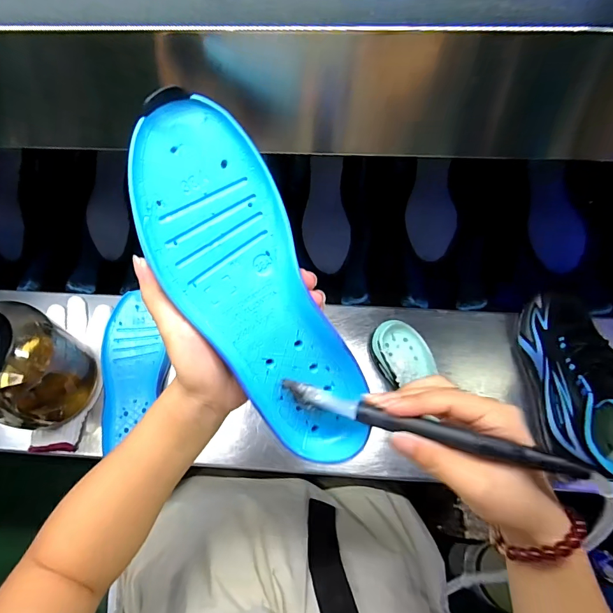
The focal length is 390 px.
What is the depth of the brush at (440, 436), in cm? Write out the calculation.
Edge pixels: (284, 389), (590, 475)
Real span across the view ≈ 19.9 cm
Span in the image = √((590 - 284)² + (475 - 389)²) = 318 px
Distance = focal length · real span / span in the image = 390 · 19.9 / 318 = 24.4 cm
